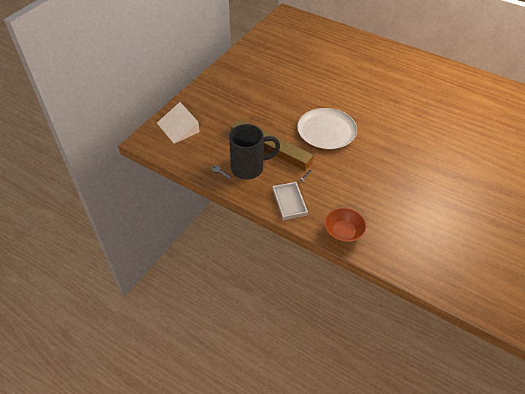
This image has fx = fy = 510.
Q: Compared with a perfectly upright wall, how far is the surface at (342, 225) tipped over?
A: ~89°
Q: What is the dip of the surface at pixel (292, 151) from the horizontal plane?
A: ~1°
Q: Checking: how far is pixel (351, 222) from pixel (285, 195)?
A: ~6 in
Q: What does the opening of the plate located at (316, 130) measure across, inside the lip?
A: ~5 in
